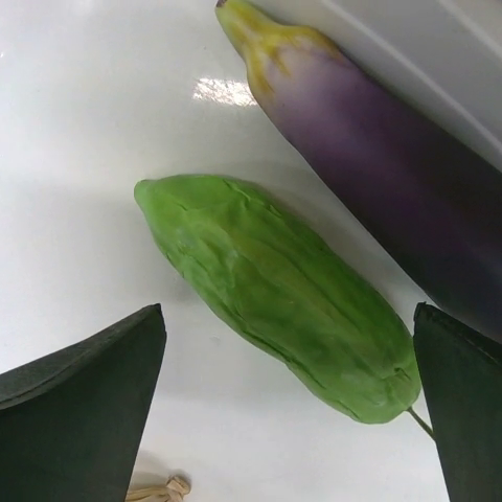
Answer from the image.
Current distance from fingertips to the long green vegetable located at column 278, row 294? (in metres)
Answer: 0.007
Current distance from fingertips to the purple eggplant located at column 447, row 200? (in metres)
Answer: 0.063
